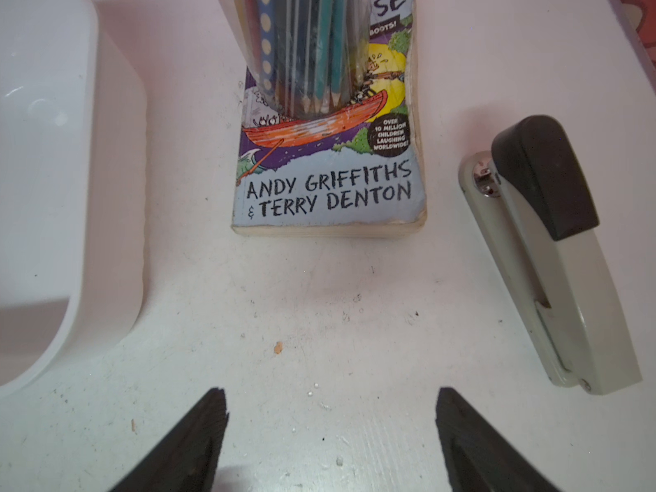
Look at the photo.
direction to move the book located at (330, 175) to reach the white container located at (48, 95), left or right: left
Toward the white container located at (48, 95), the book located at (330, 175) must move in the image in this vertical direction: up.
